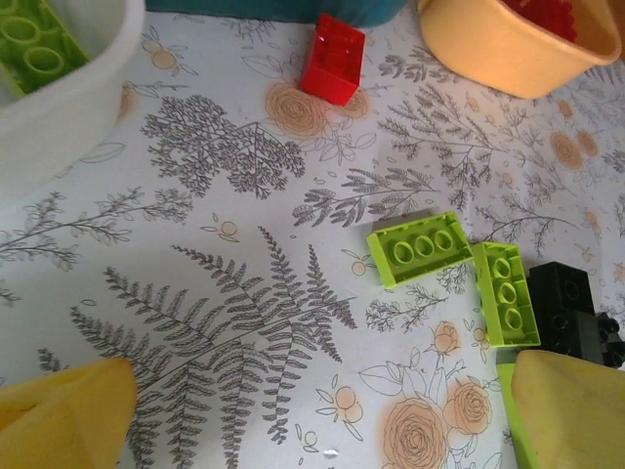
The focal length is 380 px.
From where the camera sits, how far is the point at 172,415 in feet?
0.499

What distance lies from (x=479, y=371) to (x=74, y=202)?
0.748ft

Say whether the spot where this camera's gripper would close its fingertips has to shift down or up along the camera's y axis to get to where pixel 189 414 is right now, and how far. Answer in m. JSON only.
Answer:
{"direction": "down", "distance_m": 0.039}

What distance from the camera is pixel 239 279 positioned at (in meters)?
0.182

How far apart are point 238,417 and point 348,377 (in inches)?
2.19

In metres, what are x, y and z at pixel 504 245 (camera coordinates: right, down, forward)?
(0.122, 0.007, 0.244)

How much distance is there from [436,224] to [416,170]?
0.043 meters

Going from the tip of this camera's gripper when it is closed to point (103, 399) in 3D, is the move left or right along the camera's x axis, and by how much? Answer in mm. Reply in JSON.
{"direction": "left", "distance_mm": 48}

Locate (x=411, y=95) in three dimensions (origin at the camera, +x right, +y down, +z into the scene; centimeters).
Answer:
(7.1, -10.3, 28.0)

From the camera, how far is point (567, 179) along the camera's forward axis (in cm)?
32.5

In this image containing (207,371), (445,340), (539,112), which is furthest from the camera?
(539,112)

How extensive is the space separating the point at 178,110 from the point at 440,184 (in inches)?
6.76

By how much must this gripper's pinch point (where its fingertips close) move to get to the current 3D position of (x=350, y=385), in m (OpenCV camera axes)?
(0.015, 0.039, 0.092)

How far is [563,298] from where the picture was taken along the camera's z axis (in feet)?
0.767

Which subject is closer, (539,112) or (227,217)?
(227,217)

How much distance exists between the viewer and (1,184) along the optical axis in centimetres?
13.2

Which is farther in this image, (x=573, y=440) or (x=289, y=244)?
(x=289, y=244)

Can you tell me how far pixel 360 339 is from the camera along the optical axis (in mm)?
196

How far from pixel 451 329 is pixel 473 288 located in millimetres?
34

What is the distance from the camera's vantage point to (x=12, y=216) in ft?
0.503

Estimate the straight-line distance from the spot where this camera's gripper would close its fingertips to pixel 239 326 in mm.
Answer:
89

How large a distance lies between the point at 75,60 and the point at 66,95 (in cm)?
7.0

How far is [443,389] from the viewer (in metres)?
0.206

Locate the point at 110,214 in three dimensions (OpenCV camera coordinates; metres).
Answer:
(-0.092, -0.009, 0.169)

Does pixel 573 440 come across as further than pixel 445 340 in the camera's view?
No

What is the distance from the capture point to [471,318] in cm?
23.0

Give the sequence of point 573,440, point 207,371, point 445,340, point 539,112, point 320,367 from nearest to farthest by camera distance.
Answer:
point 573,440 < point 207,371 < point 320,367 < point 445,340 < point 539,112
